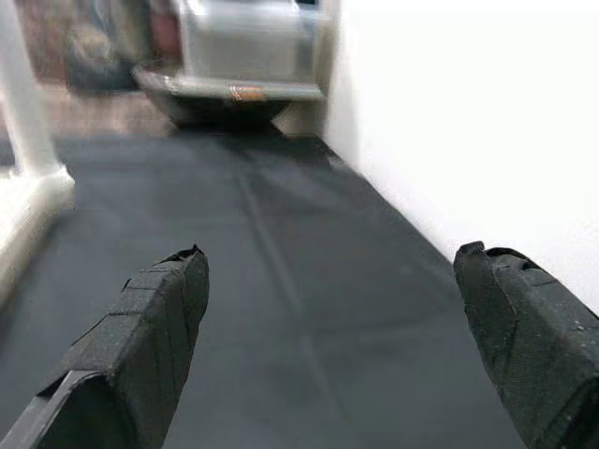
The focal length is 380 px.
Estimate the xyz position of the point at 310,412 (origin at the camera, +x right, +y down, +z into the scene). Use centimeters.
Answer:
(0.8, 12.8, 25.3)

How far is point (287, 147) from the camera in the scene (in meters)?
0.77

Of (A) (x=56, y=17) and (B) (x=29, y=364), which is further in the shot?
(A) (x=56, y=17)

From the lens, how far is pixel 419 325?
1.122ft

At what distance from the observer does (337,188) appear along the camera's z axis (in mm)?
605

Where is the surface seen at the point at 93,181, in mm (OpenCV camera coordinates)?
(-286, -55, 529)

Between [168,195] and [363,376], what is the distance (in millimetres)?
360

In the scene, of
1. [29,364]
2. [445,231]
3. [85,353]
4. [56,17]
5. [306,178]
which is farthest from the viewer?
[56,17]

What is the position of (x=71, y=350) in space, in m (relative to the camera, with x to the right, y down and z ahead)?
(-0.039, 0.022, 0.064)

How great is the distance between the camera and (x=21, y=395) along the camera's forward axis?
245 millimetres

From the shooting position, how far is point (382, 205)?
1.844 ft

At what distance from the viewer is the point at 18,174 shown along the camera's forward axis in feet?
1.50

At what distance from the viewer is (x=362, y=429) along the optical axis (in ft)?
0.81

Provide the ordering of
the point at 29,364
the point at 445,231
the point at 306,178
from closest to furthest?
the point at 29,364 < the point at 445,231 < the point at 306,178

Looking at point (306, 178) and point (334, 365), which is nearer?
point (334, 365)

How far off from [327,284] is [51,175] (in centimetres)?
37.0

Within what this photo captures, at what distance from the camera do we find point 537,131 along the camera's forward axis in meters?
0.31

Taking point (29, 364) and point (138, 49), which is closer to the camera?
point (29, 364)

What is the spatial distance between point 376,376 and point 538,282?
0.23 m

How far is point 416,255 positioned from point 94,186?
43.3cm

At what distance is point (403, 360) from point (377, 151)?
0.31 m

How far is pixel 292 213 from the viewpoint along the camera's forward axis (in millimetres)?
508

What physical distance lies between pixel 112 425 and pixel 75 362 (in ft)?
0.04
